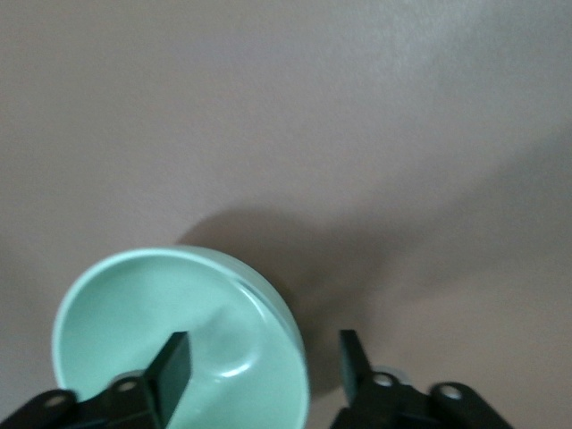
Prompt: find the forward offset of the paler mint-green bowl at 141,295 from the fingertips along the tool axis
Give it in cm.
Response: 2.8 cm

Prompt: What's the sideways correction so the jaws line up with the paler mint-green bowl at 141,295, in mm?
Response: left 70 mm

